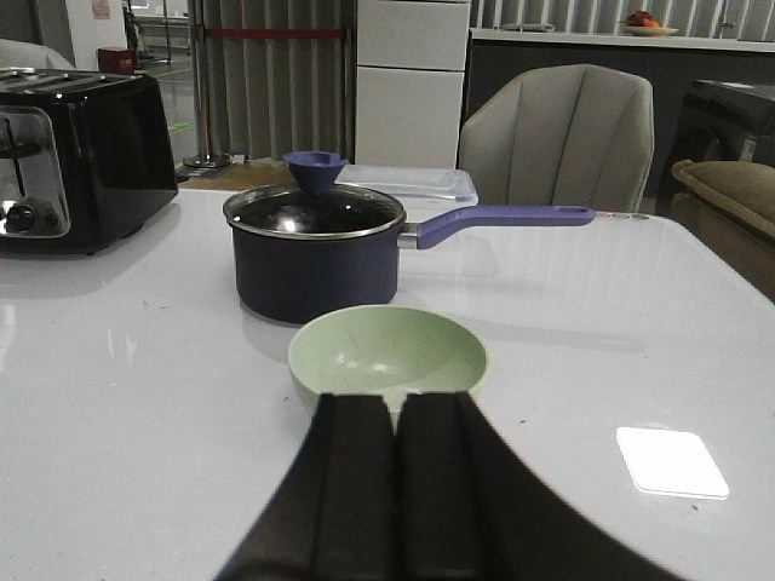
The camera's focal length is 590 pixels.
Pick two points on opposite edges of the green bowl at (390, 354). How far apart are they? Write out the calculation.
Actual size ~ 13.4 cm
Opposite edges: (288, 361), (488, 361)
Size in pixels = 488 - 288 = 200 px
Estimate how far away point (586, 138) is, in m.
1.497
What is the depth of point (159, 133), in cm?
78.1
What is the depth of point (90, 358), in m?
0.481
